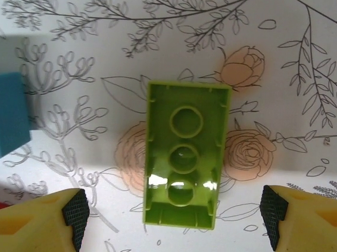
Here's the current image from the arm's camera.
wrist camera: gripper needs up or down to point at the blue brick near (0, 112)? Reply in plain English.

In the camera picture, the jaws need to travel toward the blue brick near (0, 112) by going up.

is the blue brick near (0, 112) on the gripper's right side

no

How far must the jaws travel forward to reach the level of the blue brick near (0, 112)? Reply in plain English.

To be level with the blue brick near (0, 112), the gripper must still advance 0.010 metres.

